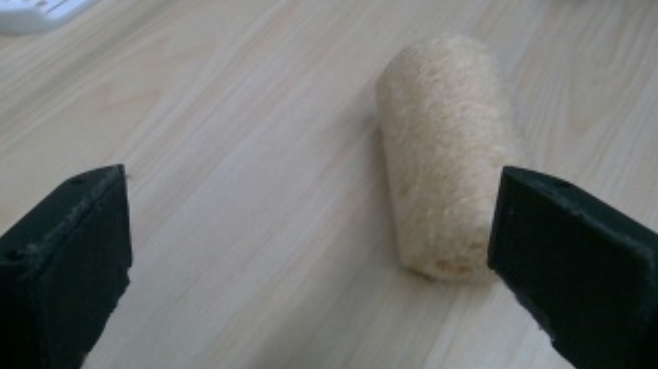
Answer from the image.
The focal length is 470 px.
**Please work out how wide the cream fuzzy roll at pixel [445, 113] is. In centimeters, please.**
4.3 cm.

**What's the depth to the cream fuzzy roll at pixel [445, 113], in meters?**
0.155 m.

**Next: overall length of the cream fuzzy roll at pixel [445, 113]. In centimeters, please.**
8.5 cm.

